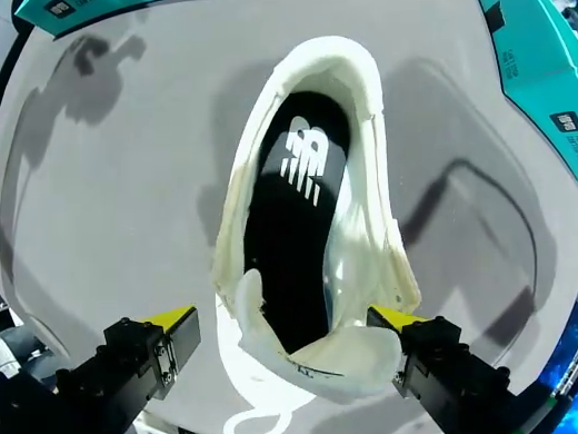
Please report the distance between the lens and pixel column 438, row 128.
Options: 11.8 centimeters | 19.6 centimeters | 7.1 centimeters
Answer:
19.6 centimeters
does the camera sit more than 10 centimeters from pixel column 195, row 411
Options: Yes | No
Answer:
Yes
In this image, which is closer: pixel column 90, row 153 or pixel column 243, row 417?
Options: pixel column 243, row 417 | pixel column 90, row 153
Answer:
pixel column 90, row 153
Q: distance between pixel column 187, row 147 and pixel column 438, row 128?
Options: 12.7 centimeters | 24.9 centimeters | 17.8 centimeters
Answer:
24.9 centimeters
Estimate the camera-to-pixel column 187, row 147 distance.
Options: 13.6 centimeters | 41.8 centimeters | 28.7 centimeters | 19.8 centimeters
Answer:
19.8 centimeters
